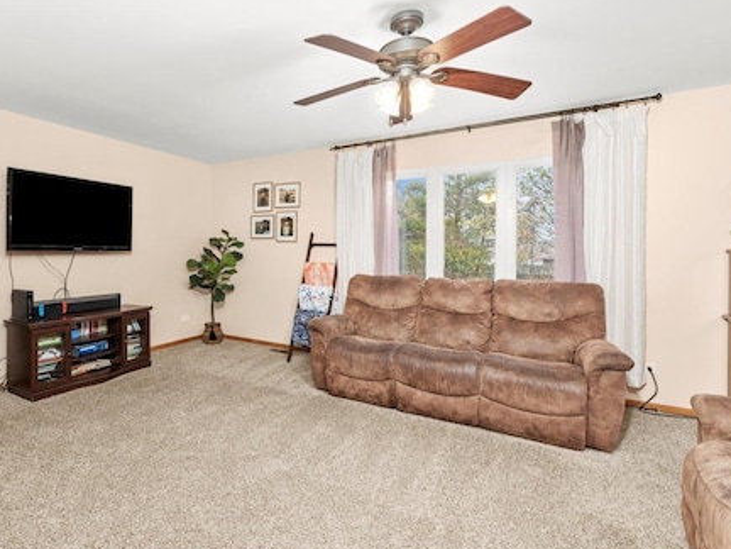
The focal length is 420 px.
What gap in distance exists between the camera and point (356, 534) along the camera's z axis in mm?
1823

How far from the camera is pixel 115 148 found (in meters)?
3.96

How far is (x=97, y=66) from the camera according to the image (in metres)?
2.33

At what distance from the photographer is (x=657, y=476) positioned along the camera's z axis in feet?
8.30

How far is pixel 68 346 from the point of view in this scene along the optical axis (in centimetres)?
319

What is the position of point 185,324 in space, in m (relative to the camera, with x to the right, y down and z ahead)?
(-2.28, 0.63, 4.97)

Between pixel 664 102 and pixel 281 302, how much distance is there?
3.88 metres

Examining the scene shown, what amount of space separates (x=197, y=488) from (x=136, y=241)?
3.16 m

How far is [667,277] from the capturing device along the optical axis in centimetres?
353

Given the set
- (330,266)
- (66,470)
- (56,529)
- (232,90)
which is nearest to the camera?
(56,529)

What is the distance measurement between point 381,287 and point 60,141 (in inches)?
129

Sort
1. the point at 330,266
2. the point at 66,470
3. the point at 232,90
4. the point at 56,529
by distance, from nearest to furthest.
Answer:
1. the point at 56,529
2. the point at 66,470
3. the point at 232,90
4. the point at 330,266

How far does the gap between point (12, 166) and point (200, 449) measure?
9.44 ft

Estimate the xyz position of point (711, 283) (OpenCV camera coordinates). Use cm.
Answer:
(239, 5, 344)

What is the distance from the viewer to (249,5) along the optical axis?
6.08ft

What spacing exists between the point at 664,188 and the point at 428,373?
222 centimetres

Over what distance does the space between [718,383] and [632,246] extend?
1093 mm

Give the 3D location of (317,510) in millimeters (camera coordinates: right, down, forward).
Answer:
(-241, 1076, 1951)

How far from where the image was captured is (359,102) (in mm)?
3251

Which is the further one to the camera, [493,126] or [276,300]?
[276,300]

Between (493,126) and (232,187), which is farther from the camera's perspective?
(232,187)

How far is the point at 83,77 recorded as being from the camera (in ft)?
8.07
